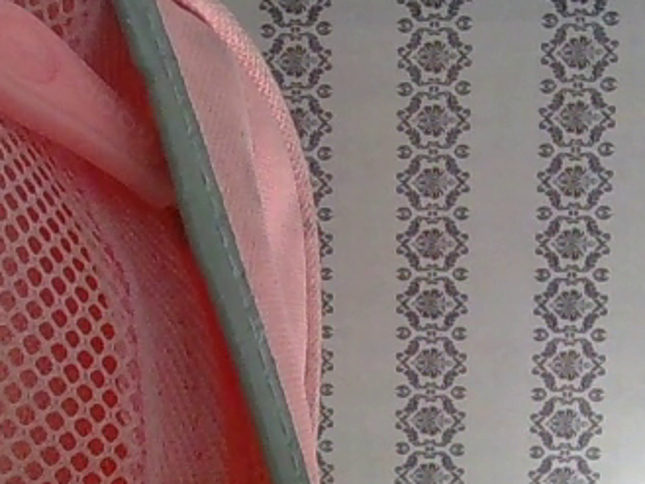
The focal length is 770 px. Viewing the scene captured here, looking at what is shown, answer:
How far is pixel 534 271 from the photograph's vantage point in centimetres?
75.4

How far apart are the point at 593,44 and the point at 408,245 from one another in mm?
254

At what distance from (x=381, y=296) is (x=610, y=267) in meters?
0.22

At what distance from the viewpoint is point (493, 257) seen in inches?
29.87

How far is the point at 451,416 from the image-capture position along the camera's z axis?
77.1 cm

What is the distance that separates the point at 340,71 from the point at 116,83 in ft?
2.27

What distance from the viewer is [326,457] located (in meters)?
0.79

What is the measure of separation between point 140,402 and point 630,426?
0.75 m

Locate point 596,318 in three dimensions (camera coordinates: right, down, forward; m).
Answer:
(0.268, 0.075, 0.749)

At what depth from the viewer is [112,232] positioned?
0.10 m

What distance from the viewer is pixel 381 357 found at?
777mm

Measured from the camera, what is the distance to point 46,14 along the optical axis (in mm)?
93

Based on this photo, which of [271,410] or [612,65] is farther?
[612,65]

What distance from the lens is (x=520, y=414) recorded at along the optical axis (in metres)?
0.76

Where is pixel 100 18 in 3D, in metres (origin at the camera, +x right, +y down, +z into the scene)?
(-0.027, -0.027, 0.095)

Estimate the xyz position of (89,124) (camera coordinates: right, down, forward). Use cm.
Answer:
(-2.7, -1.4, 9.2)

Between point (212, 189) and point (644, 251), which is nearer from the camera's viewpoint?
point (212, 189)

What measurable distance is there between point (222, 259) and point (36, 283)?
25 millimetres

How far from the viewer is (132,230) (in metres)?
0.10

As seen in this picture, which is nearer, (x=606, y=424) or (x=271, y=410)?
(x=271, y=410)
